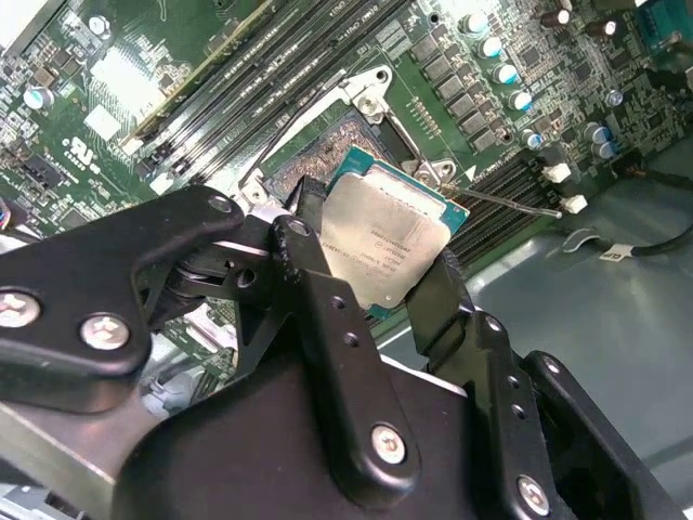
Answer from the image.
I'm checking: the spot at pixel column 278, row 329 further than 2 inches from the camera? Yes
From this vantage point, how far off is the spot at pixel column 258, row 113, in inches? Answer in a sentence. That's 7.9 inches.
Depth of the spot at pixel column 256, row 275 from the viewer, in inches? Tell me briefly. Maybe 4.3 inches.
